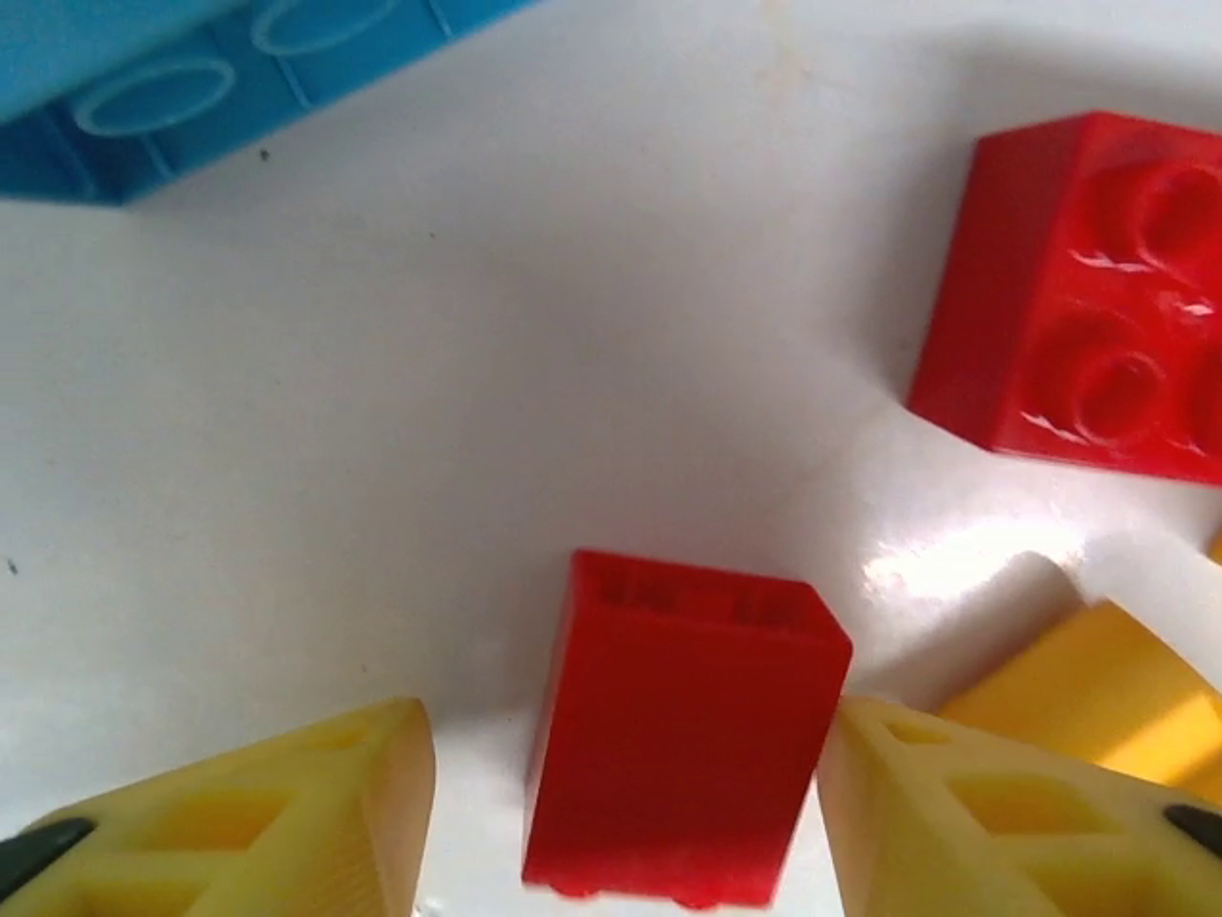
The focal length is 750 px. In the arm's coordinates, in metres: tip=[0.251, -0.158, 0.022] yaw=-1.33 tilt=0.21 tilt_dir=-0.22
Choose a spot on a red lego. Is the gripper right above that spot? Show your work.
Red lego: pixel (694, 692)
Where the gripper would land: (624, 737)
Error right in the image ≈ 0.007 m
Error up in the image ≈ 0.012 m
Image right, in the arm's axes = (cos(yaw), sin(yaw)) = (cos(-1.33), sin(-1.33)) = (0.238, -0.971)
Image up, in the arm's axes = (-sin(yaw), cos(yaw)) = (0.971, 0.238)
Move = error right × image right + error up × image up = 0.007 × (0.238, -0.971) + 0.012 × (0.971, 0.238) = (0.013, -0.004) m
New position = tip + move = (0.251, -0.158) + (0.013, -0.004) = (0.264, -0.162) m
Distance to move = √(0.013² + (-0.004)²) = 0.014 m
Lined up (within 0.02 m)? 0.014 < 0.02, so yes
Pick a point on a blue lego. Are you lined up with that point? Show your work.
Blue lego: pixel (197, 58)
Where the gripper would land: (624, 737)
Error right in the image ≈ -0.034 m
Error up in the image ≈ 0.073 m
Image right, in the arm's axes = (cos(yaw), sin(yaw)) = (cos(-1.33), sin(-1.33)) = (0.238, -0.971)
Image up, in the arm's axes = (-sin(yaw), cos(yaw)) = (0.971, 0.238)
Move = error right × image right + error up × image up = -0.034 × (0.238, -0.971) + 0.073 × (0.971, 0.238) = (0.063, 0.050) m
New position = tip + move = (0.251, -0.158) + (0.063, 0.050) = (0.314, -0.108) m
Distance to move = √(0.063² + 0.050²) = 0.080 m
Lined up (within 0.02 m)? 0.080 ≥ 0.02, so no
